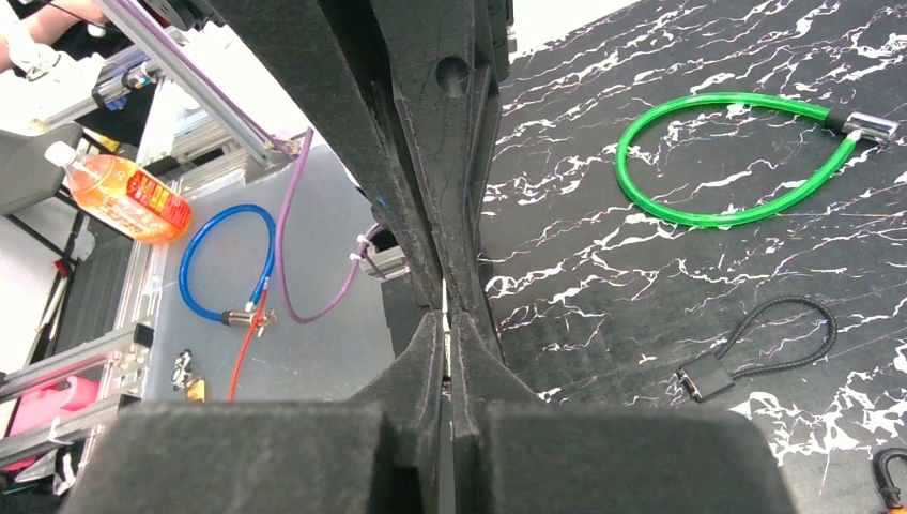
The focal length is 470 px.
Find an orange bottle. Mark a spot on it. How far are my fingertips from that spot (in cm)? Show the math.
Where the fingertips would meet: pixel (429, 316), depth ≈ 14.9 cm
Orange bottle: pixel (131, 200), depth ≈ 69.3 cm
Forward = object depth - fingertip depth = 69.3 - 14.9 = 54.4 cm
Right of the fingertips ≈ -48.0 cm
Down from the fingertips ≈ -10.9 cm
Straight-line distance = √(forward² + right² + down²) = √(54.4² + (-48.0)² + (-10.9)²) = 73.4 cm
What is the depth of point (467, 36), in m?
0.100
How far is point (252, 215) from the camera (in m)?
0.745
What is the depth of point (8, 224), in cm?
203.6
